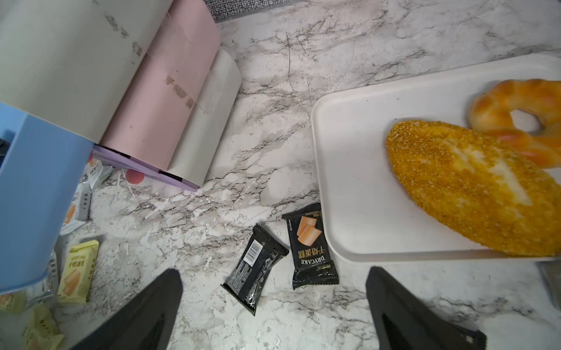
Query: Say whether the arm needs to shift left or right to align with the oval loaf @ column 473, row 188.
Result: right
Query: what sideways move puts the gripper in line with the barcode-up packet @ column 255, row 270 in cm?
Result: left by 2.3 centimeters
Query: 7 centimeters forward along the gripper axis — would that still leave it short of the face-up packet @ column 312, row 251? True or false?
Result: true
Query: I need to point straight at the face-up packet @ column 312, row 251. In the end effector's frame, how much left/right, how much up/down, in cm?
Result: right by 4.6 centimeters, down by 9.9 centimeters
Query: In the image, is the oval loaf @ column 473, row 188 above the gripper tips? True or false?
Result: true
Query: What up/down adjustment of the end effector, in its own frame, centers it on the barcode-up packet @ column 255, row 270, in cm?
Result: down by 12.5 centimeters
